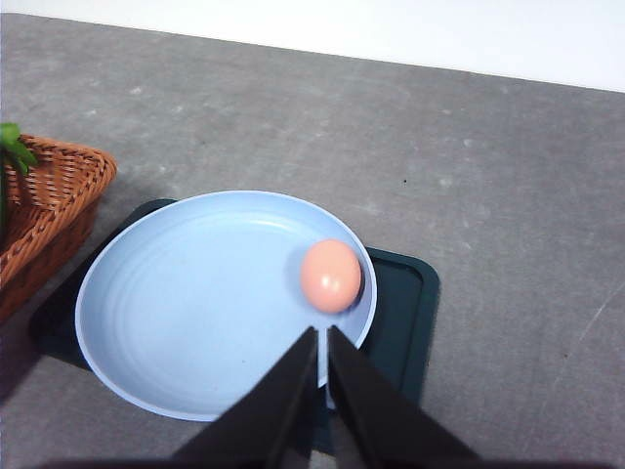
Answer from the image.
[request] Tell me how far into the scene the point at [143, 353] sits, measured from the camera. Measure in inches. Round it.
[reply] 11 inches
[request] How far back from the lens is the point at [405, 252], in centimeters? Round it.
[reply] 37 centimeters
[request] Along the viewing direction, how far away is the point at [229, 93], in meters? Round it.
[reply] 0.58 meters
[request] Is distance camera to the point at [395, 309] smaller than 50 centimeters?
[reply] yes
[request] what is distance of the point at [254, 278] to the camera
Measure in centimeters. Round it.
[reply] 34 centimeters
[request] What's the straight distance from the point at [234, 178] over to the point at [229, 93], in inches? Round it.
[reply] 7 inches
